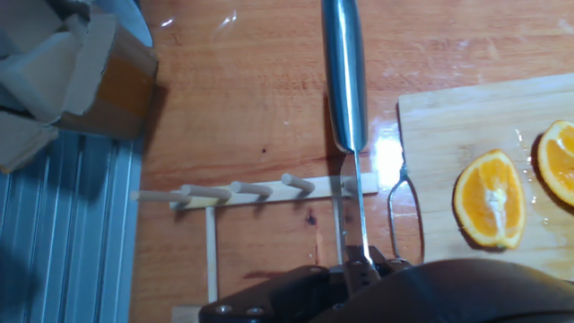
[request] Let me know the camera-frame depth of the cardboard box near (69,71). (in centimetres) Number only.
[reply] 36.8
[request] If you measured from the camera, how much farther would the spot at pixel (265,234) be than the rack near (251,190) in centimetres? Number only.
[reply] 7.4
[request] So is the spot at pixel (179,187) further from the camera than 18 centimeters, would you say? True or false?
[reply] true
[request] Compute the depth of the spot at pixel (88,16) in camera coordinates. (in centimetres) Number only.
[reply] 38.6
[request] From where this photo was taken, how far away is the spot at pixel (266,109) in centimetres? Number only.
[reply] 43.0
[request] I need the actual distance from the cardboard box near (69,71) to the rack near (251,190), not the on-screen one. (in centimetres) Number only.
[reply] 20.0
